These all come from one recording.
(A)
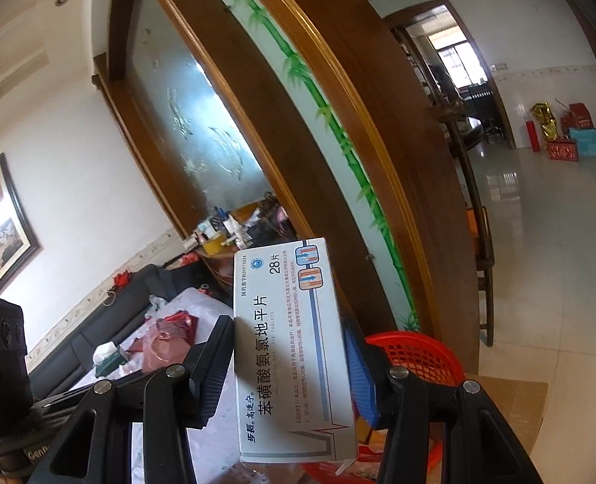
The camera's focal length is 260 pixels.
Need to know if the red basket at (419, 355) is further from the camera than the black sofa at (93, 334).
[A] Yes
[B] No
B
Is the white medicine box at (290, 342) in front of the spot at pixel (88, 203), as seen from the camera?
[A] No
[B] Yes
B
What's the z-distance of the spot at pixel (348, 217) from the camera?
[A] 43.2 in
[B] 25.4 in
B
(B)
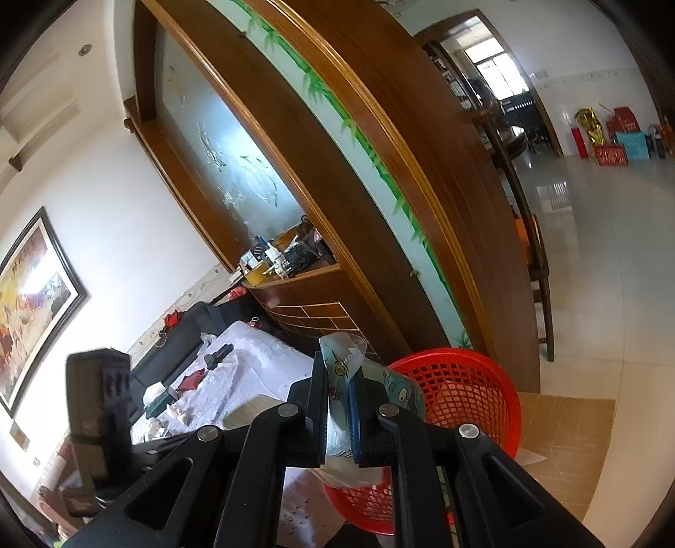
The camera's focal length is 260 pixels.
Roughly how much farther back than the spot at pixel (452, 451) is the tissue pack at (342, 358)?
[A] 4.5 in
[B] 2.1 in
B
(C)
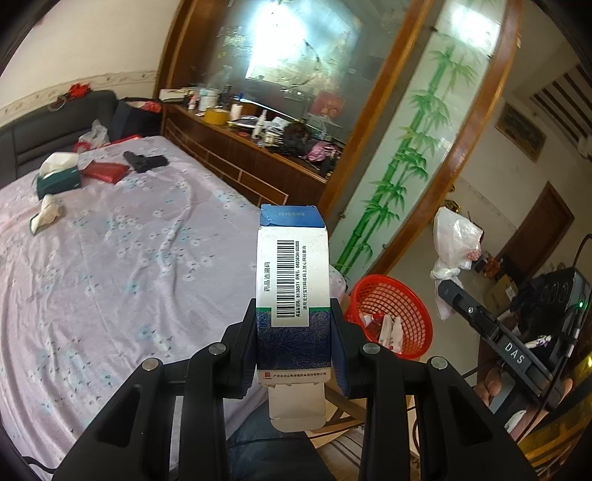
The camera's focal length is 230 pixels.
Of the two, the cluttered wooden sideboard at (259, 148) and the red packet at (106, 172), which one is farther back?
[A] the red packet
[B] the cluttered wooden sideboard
B
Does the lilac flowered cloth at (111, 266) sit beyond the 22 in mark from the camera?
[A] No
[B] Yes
A
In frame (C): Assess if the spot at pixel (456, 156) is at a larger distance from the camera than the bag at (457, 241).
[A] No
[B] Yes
B
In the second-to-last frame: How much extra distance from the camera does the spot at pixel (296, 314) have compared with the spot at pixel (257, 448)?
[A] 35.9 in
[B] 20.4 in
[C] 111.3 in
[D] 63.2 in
A
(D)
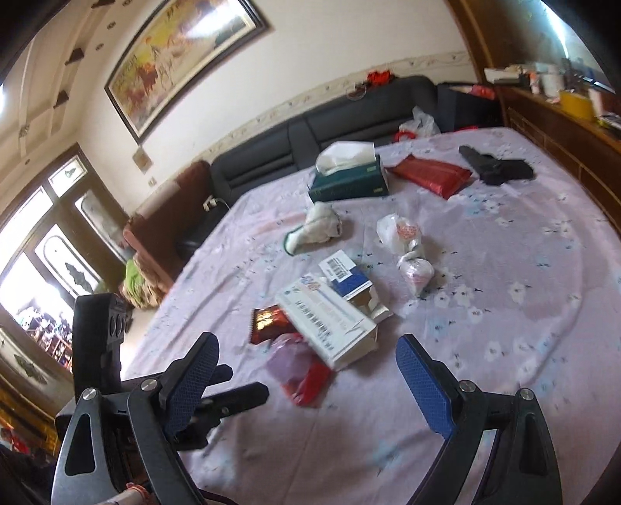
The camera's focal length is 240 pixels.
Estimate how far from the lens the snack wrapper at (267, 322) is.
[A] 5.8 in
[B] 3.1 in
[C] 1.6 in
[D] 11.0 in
D
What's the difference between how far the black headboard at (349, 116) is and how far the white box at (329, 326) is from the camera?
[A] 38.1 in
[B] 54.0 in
A
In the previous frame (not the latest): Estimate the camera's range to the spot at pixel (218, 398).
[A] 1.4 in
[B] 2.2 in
B
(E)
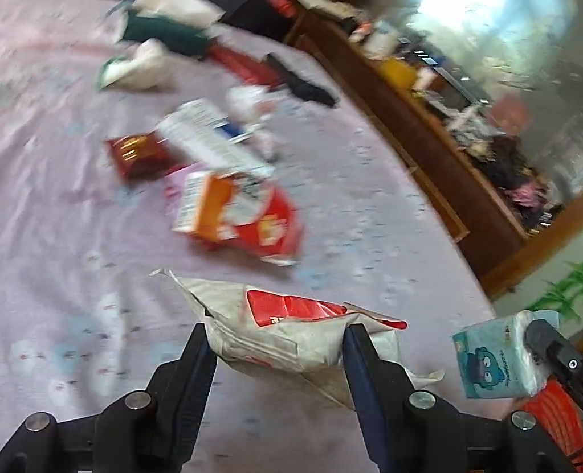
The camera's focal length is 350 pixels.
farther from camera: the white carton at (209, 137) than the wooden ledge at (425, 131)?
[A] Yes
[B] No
B
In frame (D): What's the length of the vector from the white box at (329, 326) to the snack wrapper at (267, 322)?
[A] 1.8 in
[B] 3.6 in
B
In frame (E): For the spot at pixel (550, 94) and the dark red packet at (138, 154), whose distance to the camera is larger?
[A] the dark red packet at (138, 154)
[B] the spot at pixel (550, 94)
B
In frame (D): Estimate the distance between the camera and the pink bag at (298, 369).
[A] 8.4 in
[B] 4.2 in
A
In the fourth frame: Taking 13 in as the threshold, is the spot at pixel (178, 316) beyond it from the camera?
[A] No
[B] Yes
B
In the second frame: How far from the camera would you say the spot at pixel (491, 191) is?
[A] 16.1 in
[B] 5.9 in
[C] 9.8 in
A
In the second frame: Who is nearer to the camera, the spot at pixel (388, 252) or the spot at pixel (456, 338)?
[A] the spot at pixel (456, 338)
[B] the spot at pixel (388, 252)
B
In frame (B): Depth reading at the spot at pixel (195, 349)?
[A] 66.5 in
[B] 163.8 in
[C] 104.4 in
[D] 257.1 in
A
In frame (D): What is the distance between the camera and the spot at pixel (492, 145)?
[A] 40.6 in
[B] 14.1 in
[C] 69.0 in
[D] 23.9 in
B
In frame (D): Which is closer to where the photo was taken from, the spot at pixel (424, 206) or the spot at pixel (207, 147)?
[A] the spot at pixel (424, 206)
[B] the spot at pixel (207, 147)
A
